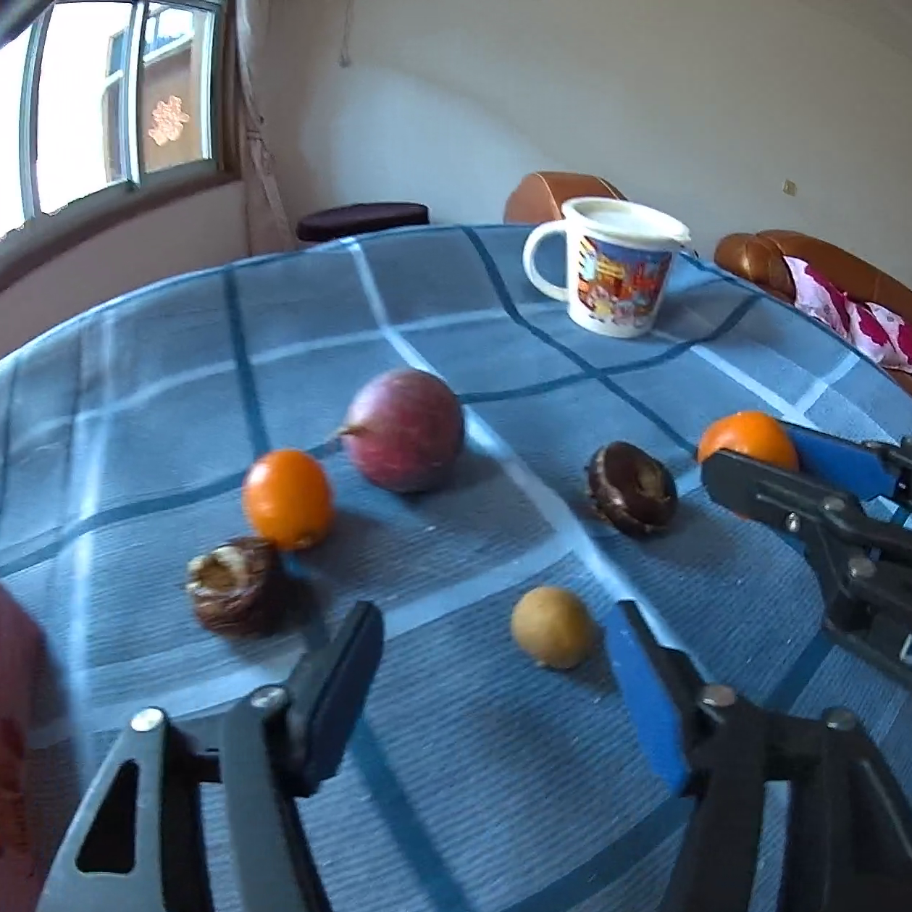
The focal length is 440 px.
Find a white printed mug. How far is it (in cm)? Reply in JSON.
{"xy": [622, 246], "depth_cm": 26.1}
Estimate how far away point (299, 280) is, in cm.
27.8
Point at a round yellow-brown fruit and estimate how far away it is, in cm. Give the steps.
Position in the image: (553, 626)
Endpoints: (529, 654), (579, 598)
Size in the image = √((579 − 529)² + (654 − 598)²) = 75 px
Real size ≈ 2.3 cm
Distance = focal length × real size / size in the image = 440 × 2.3 / 75 = 13.5 cm
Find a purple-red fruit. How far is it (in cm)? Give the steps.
Position in the image: (400, 433)
Endpoints: (376, 485), (431, 375)
Size in the image = √((431 − 376)² + (485 − 375)²) = 123 px
Real size ≈ 4.9 cm
Distance = focal length × real size / size in the image = 440 × 4.9 / 123 = 17.5 cm
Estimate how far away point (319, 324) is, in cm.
27.5
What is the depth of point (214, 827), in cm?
8.3
